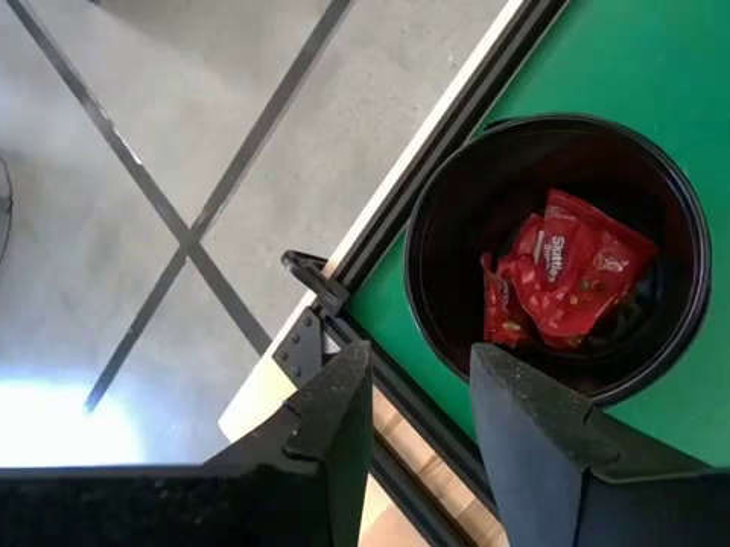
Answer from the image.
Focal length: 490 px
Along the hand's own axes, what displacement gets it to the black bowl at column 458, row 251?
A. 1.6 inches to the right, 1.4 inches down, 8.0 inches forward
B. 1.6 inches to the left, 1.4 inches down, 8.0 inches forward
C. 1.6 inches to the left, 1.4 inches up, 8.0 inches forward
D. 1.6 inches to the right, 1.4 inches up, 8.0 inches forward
A
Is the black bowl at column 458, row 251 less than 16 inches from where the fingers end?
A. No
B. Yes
B
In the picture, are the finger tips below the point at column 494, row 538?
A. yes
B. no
B
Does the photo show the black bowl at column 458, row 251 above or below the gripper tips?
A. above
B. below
A
